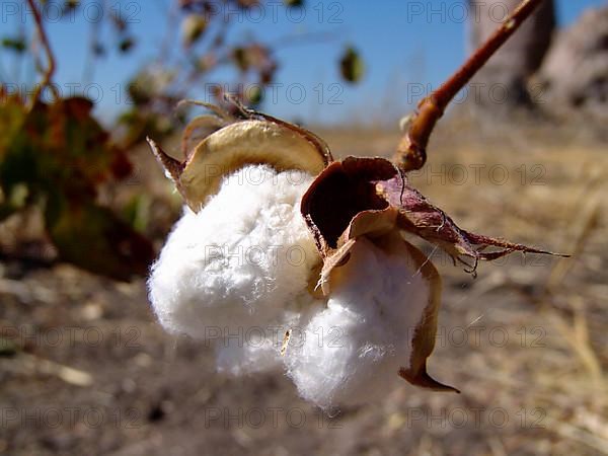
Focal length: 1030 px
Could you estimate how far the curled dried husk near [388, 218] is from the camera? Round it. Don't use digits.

Twenty-one centimetres

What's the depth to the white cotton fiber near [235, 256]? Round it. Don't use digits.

Twenty centimetres

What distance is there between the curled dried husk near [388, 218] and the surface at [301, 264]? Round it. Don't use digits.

Two centimetres

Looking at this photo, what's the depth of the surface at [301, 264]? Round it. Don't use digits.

Twenty-one centimetres

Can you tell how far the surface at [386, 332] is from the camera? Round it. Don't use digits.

Twenty centimetres

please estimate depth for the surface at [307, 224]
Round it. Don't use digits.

Twenty centimetres

